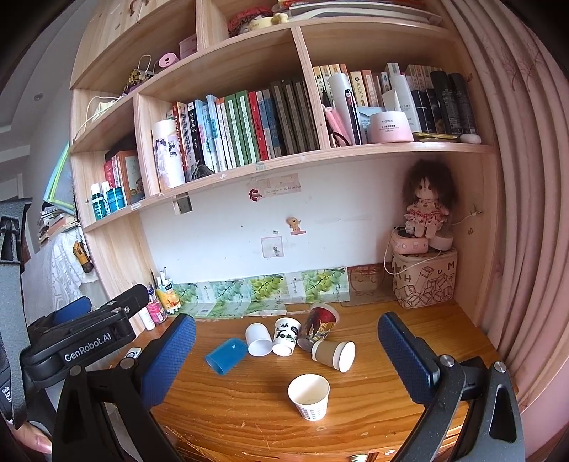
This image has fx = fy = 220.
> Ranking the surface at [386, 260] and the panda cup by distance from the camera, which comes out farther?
The surface at [386, 260].
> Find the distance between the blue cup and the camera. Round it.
49 centimeters.
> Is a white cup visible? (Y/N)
Y.
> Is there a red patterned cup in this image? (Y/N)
Y.
